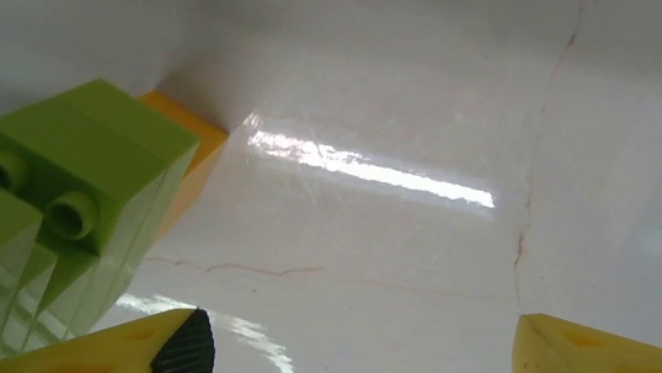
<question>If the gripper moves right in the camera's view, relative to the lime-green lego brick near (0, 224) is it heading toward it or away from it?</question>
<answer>Away from it</answer>
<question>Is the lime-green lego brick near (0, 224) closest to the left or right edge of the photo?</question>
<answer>Left</answer>
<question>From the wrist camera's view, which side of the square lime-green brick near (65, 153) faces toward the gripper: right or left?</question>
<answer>Right</answer>
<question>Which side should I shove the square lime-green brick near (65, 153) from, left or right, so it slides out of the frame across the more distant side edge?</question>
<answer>Left</answer>
